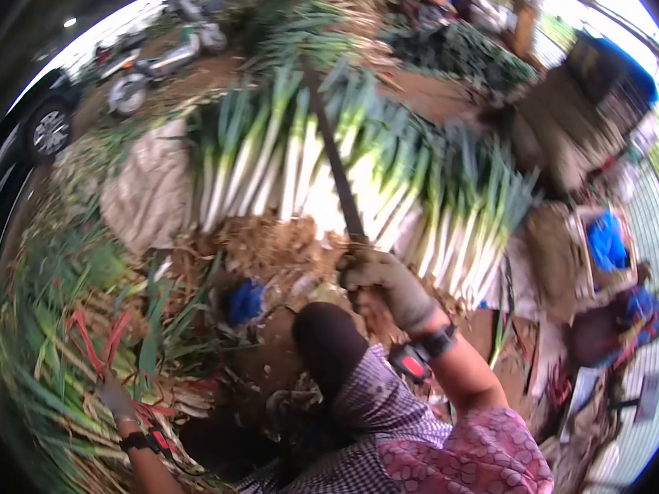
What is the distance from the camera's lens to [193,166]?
3.382 ft

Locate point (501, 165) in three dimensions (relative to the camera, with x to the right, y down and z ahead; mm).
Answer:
(724, -339, 844)

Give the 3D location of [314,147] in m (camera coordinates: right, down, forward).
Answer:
(-0.048, -0.324, 0.775)

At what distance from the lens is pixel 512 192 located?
0.828 meters

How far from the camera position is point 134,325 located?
57.3cm

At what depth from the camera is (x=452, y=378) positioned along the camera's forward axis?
27.5 centimetres

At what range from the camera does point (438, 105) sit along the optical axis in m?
1.241

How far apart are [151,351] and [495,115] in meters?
1.838

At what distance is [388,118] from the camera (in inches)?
36.62

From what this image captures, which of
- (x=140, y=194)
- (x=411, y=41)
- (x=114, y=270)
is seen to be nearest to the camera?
(x=114, y=270)

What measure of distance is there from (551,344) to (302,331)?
3.347ft

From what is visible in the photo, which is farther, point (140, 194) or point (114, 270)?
point (140, 194)

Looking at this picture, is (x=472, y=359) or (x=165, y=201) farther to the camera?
(x=165, y=201)

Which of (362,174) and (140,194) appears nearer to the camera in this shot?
(362,174)

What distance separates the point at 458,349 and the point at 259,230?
605 mm

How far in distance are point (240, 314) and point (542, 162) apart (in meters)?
1.463

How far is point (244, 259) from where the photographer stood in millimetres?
875

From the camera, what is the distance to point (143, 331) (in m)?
0.586

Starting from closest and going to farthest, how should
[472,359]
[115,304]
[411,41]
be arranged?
[472,359], [115,304], [411,41]

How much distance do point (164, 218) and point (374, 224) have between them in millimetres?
912

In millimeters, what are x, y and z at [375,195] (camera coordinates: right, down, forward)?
(161, -180, 871)

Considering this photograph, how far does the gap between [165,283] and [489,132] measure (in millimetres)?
1636

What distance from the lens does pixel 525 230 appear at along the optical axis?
2.702ft
